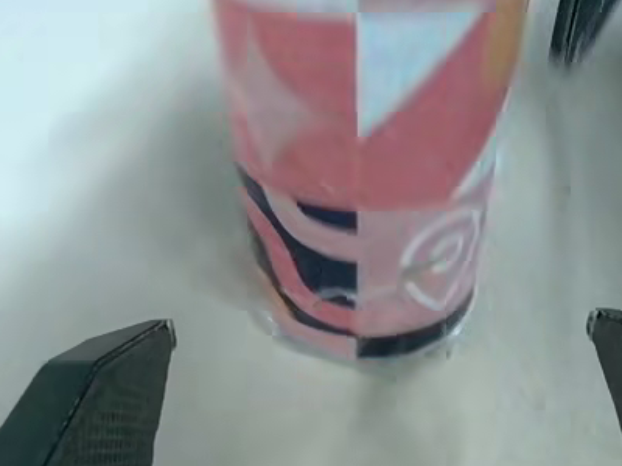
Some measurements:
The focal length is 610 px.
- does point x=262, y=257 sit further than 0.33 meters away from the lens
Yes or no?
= no
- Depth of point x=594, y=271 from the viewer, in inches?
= 6.5
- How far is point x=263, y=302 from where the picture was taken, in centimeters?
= 16.3
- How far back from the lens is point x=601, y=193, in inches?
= 7.4
